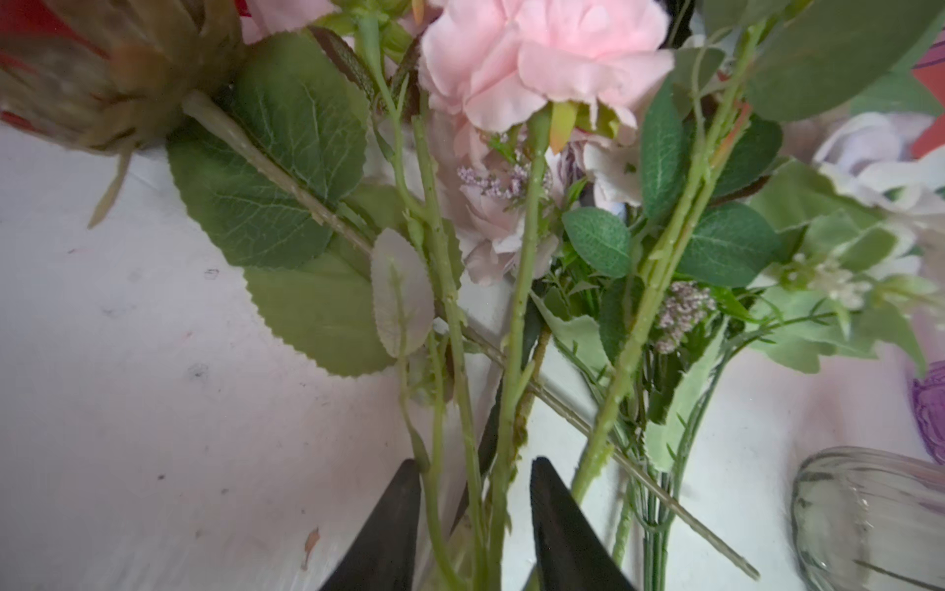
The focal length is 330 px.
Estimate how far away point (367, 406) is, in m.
0.124
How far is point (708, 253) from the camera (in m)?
0.119
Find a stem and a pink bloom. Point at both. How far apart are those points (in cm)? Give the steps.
Stem: at (539, 124), depth ≈ 9.6 cm
Pink bloom: at (510, 54), depth ≈ 9.2 cm
Difference across the image ≈ 1.9 cm
Depth difference = 9.6 - 9.2 = 0.4 cm
Straight-line distance = √(difference across the image² + depth difference²) = √(1.9² + 0.4²) = 1.9 cm
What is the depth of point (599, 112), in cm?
10.0
